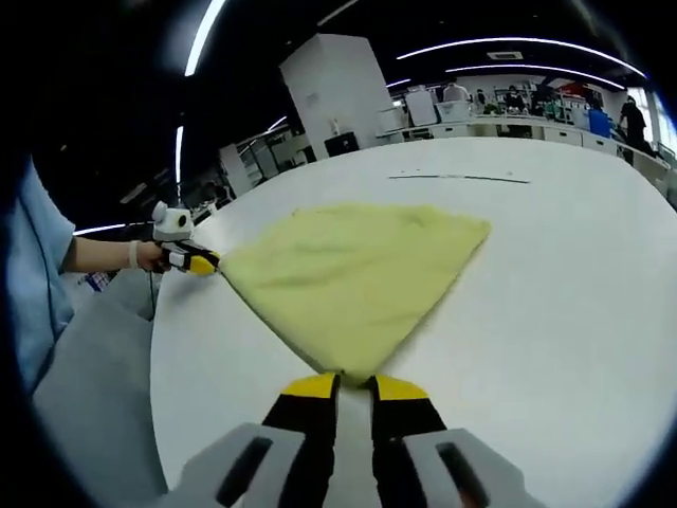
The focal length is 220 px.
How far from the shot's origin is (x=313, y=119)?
8.100ft

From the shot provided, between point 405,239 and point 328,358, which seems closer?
point 328,358

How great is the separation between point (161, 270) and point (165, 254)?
5.1 centimetres

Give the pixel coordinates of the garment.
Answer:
(354, 275)

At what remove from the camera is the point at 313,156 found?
10.175ft

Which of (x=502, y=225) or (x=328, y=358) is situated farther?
(x=502, y=225)

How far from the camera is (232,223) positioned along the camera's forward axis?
67.2 centimetres

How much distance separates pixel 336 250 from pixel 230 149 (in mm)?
6126

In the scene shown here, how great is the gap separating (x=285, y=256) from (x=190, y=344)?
165mm

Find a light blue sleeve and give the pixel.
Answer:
[26, 275]

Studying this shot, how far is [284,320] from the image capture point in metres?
0.181

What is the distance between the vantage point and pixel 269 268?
26.8 centimetres

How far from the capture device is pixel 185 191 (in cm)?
428.2

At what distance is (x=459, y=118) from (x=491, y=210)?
2.115 meters

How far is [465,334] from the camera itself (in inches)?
4.74

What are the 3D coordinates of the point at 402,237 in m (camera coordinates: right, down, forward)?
(0.054, -0.033, 0.224)

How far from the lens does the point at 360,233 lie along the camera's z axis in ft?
0.860

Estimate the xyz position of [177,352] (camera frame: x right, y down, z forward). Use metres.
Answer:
(-0.209, 0.101, 0.196)

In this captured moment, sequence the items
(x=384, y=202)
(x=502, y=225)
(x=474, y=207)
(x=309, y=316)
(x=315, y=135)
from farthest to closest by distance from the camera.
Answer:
(x=315, y=135) > (x=384, y=202) > (x=474, y=207) > (x=502, y=225) > (x=309, y=316)
